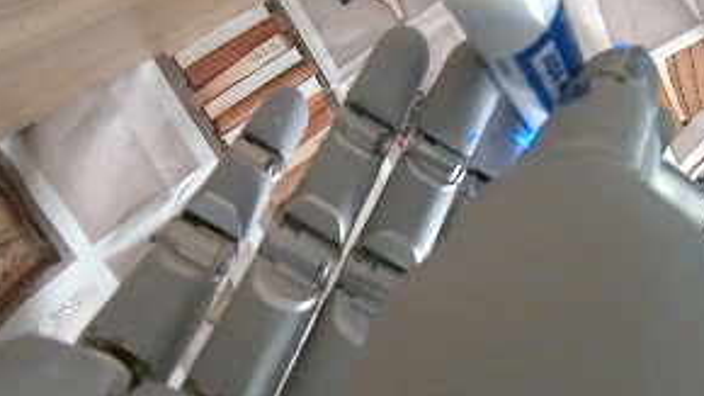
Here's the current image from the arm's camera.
**which of the spot at pixel (253,40) and the spot at pixel (1,215) does the camera see from farther away**
The more distant is the spot at pixel (253,40).

**From the camera, how far is the spot at pixel (413,49)?**
Somewhere near 122 millimeters.

**How much distance separates the camera from the spot at pixel (54,198)?**
506 millimeters, roughly.

**What is the Euclidean distance between the spot at pixel (307,314) and the spot at pixel (25,275)?**
Around 490 millimeters, point to point.

**Can you tell me whether the spot at pixel (314,370) or the spot at pixel (25,275) is closer to the camera?**
The spot at pixel (314,370), I think.

**Work out how far the spot at pixel (307,314) is from the camera's viewpoint.**
Roughly 100 millimeters.

**Estimate the true distance between the spot at pixel (253,40) and the spot at pixel (54,198).**
My estimate is 254 millimeters.

